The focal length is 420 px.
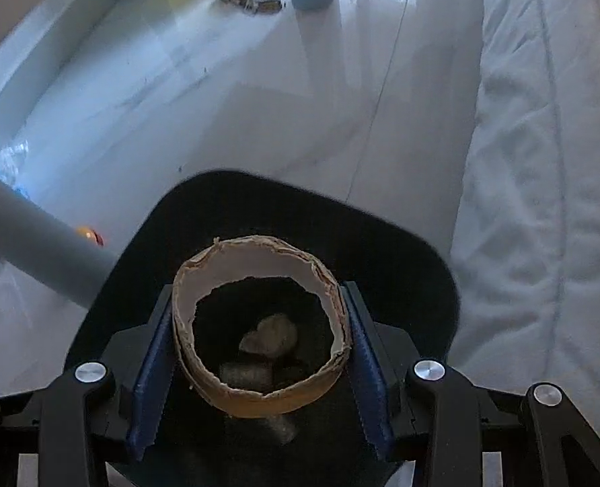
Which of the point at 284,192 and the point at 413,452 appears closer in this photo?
the point at 413,452

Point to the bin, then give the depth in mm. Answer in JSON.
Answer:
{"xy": [409, 270], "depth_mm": 261}

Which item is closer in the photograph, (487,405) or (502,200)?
(487,405)

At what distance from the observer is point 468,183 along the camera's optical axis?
0.31m

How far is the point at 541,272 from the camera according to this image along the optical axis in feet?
0.49

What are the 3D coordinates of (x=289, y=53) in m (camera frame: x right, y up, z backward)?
(-0.014, 0.343, -0.695)

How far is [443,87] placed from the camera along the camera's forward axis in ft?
2.08

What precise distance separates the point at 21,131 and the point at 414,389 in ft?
3.02

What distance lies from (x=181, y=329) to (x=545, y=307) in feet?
0.42

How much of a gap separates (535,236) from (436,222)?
15.98 inches

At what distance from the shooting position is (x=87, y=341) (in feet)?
0.85

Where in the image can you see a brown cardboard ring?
[261,331]

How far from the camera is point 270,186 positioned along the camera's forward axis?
10.98 inches

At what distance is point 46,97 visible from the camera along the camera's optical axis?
2.428ft

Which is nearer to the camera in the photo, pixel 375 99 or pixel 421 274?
pixel 421 274

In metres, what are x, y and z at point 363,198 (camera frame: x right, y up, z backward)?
(0.090, 0.063, -0.580)

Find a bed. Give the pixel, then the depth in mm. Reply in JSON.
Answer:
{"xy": [597, 136], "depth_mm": 128}

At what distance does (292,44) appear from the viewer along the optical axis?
702 mm

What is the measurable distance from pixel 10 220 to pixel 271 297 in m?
0.32

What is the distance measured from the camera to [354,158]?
604mm
